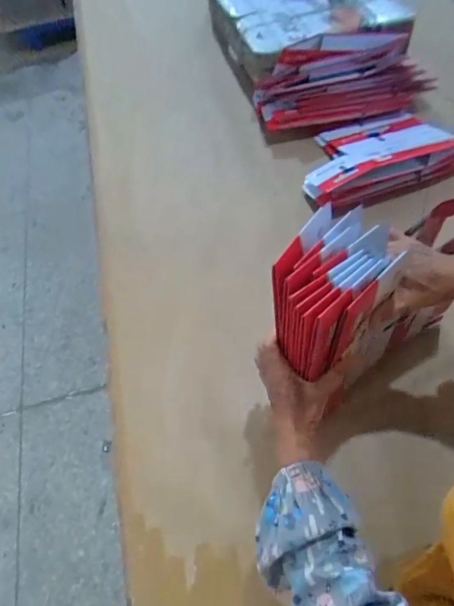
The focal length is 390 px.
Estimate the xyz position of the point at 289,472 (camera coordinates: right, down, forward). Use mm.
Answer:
(67, 183, 427)

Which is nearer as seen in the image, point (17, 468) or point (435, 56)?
point (435, 56)

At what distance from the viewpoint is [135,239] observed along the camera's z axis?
0.98 m

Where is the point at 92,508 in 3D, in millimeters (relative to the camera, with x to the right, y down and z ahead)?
(-411, 629, 1210)

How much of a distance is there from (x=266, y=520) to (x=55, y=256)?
149.3 centimetres

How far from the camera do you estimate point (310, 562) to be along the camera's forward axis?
369mm

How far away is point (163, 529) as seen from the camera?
572 millimetres

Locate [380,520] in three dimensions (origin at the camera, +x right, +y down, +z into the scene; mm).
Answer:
(230, 326, 593)

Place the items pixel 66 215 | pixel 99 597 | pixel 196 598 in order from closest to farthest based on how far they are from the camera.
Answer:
pixel 196 598
pixel 99 597
pixel 66 215

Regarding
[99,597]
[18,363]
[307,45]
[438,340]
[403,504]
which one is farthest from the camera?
[18,363]

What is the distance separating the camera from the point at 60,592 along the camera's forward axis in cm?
109.6

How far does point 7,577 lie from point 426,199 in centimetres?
149.2

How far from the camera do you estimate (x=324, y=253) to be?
1.252 ft

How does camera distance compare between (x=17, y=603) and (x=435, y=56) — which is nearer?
(x=435, y=56)

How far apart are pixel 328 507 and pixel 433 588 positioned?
0.551 feet

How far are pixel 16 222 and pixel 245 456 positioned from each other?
1.62 m

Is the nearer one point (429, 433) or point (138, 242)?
point (429, 433)

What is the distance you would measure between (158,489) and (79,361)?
970 mm

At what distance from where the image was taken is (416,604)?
1.427 feet

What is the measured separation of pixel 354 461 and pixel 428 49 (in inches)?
35.21

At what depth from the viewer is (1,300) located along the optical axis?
1.60 metres

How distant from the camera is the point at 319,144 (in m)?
0.93

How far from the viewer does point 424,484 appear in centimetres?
59.6
